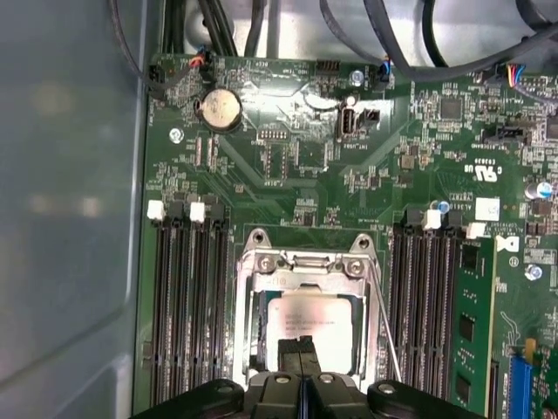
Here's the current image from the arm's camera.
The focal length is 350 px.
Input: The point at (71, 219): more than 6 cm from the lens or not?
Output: yes
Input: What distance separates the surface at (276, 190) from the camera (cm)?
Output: 18.4 cm
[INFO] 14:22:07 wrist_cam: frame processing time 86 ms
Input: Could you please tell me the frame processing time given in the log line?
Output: The frame processing time is 86 ms.
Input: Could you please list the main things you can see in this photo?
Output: Motherboard, processor, memory slots, coin battery, cables, gripper
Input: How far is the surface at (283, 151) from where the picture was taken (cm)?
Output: 18.5 cm
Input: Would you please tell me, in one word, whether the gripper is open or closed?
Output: Closed
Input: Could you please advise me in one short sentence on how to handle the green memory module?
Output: Hold it by its edges and avoid touching the chips or metal contacts.
